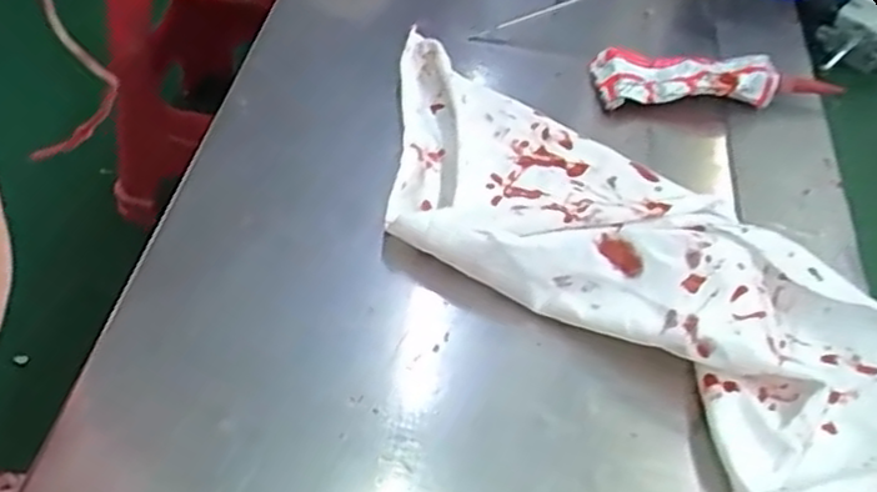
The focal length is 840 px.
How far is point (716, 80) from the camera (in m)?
0.384
